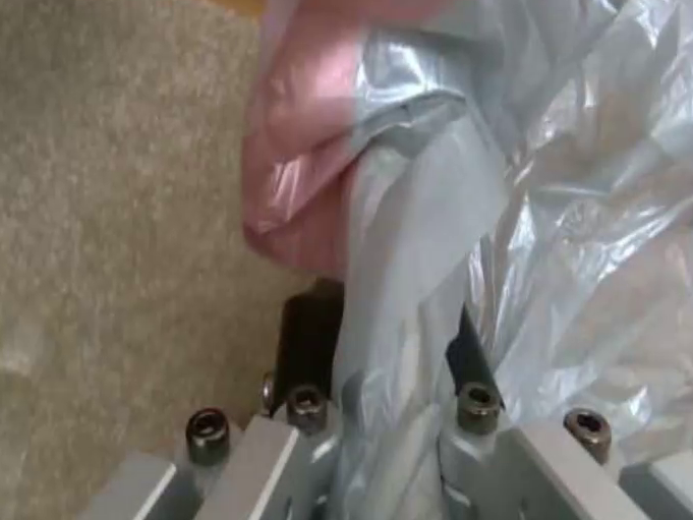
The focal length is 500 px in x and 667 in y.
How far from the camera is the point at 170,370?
1.101 ft

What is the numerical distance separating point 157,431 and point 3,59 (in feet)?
0.759

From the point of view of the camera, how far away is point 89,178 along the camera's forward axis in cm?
34.7

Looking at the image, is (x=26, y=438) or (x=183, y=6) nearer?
(x=26, y=438)

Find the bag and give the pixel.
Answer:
(401, 245)

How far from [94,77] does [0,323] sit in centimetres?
15.1

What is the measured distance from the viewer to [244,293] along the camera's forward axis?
14.36 inches

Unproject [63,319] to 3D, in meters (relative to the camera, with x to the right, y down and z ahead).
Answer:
(-0.189, 0.029, 0.320)

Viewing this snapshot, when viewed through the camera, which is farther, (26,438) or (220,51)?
(220,51)

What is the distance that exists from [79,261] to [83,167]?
53 mm

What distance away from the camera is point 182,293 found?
35.0 cm

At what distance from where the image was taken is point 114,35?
1.248 feet

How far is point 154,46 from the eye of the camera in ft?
1.279

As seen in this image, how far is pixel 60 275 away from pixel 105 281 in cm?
2.9

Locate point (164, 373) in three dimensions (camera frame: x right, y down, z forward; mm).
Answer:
(-125, 59, 334)

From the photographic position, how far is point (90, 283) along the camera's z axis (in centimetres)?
33.1

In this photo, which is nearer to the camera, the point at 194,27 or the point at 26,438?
the point at 26,438

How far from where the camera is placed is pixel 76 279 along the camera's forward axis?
32.9 cm
